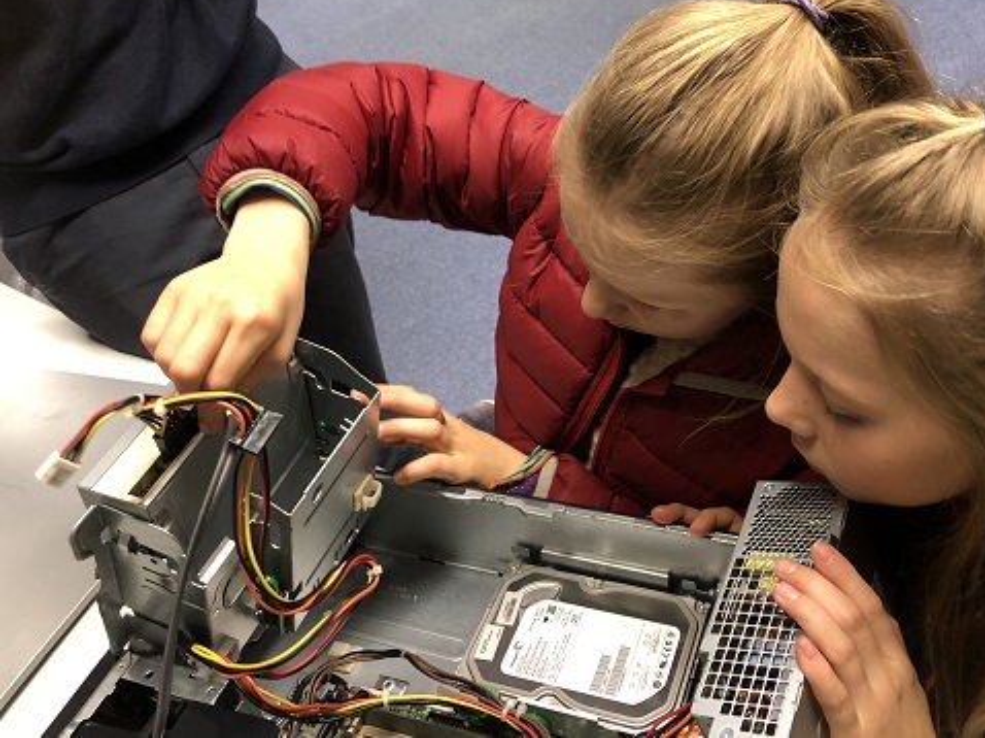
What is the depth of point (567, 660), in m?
0.892
